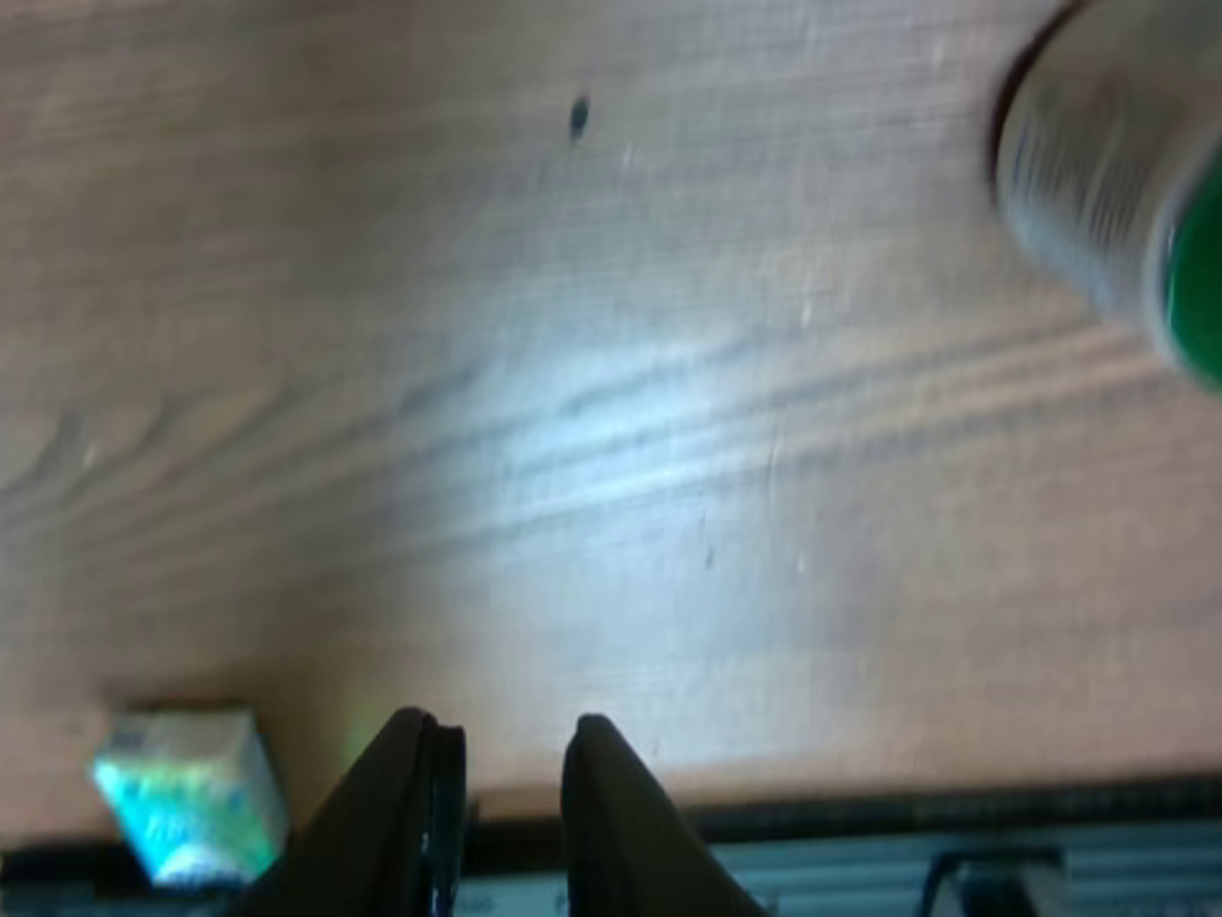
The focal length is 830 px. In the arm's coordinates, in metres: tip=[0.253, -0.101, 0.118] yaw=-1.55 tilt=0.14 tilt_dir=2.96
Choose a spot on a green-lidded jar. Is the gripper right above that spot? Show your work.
Green-lidded jar: at (1154, 166)
Where the gripper would land: (517, 304)
Offset right in the picture ≈ 0.106 m
Offset up in the picture ≈ 0.047 m
Picture right, in the arm's axes = (cos(yaw), sin(yaw)) = (cos(-1.55), sin(-1.55)) = (0.021, -1.000)
Picture up, in the arm's axes = (-sin(yaw), cos(yaw)) = (1.000, 0.021)
Move = offset right · picture right + offset up · picture up = 0.106 · (0.021, -1.000) + 0.047 · (1.000, 0.021) = (0.049, -0.105) m
Target = tip + move = (0.253, -0.101) + (0.049, -0.105) = (0.302, -0.206) m
Distance to move = √(0.049² + (-0.105)²) = 0.116 m
Lined up (within 0.02 m)? 0.116 ≥ 0.02, so no
